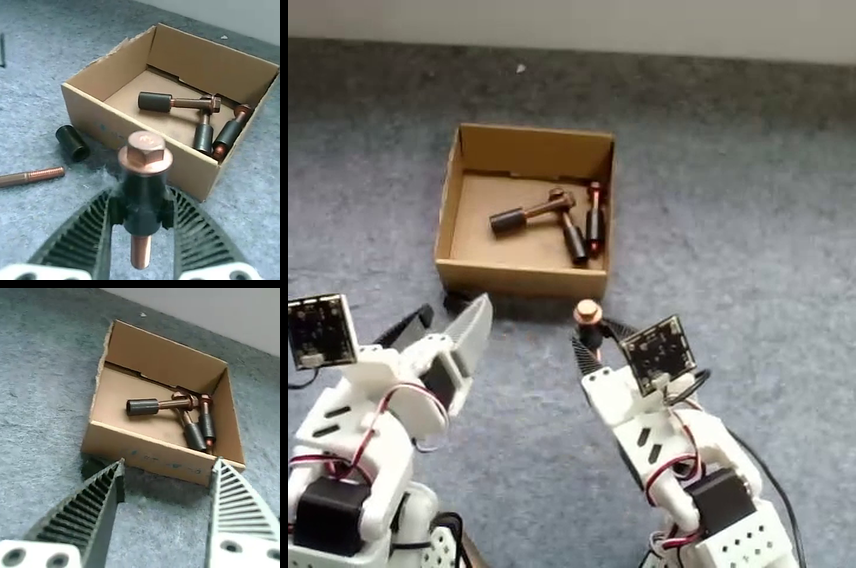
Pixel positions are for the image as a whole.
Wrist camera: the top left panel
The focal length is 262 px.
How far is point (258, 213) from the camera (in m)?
0.21
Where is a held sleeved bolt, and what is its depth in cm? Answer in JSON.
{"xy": [145, 153], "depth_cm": 9.6}
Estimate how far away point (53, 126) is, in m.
0.27
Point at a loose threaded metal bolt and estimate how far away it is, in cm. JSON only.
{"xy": [16, 178], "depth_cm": 21.3}
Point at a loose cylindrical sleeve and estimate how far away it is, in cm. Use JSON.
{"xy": [73, 143], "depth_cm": 23.2}
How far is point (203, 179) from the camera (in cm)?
19.6
